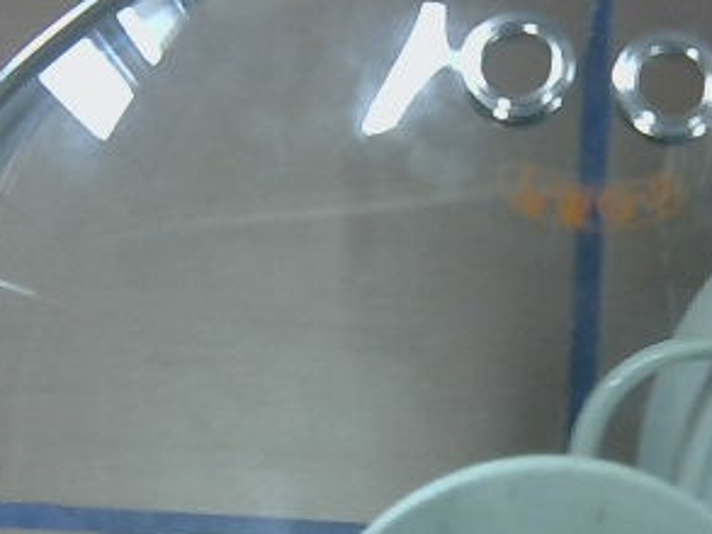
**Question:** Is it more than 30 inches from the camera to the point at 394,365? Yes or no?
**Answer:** no

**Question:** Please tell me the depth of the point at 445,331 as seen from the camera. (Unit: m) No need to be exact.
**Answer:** 0.41

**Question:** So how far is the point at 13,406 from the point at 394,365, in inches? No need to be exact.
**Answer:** 6

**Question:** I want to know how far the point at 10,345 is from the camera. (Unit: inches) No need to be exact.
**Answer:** 17

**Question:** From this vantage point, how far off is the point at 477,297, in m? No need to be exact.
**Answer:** 0.41

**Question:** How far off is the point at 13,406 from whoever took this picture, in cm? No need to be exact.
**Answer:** 43

